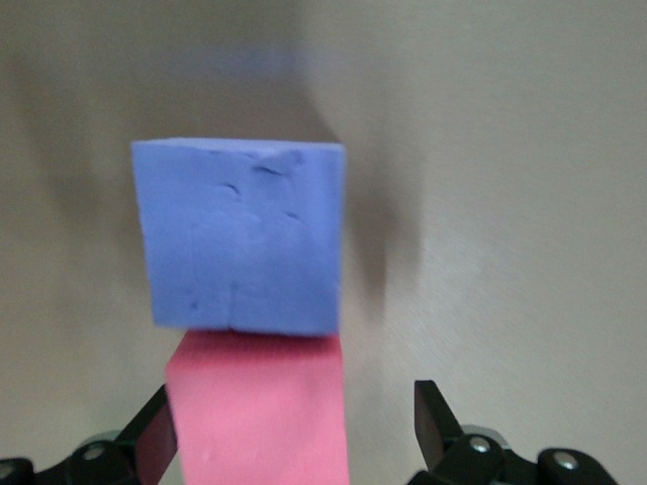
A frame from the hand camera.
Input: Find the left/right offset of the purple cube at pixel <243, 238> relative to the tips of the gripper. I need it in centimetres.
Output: The arm's lateral step to align the jaws with the purple cube at pixel <243, 238> is 1.4 centimetres left.
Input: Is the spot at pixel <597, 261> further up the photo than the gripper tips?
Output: Yes.
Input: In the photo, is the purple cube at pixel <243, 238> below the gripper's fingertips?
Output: No.
